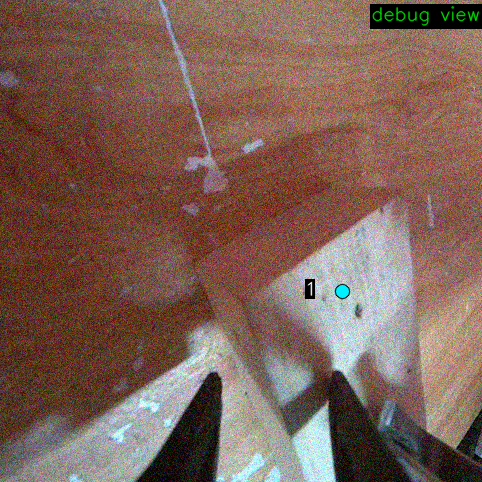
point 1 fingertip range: 0.04 meters
